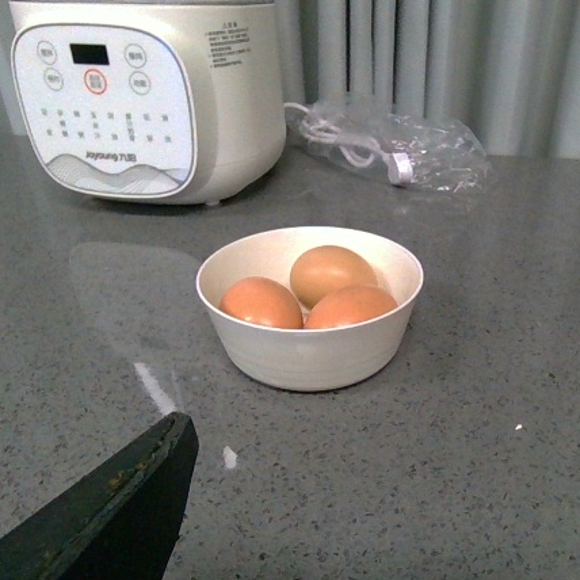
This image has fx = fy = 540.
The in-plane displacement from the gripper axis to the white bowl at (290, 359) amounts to 0.042 m left and 0.076 m down.
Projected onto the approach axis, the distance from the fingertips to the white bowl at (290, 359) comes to 0.129 m.
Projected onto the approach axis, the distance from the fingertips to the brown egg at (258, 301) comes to 0.160 m.
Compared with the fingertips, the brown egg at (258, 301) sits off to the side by 0.061 m left.
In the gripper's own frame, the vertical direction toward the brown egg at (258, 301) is down.
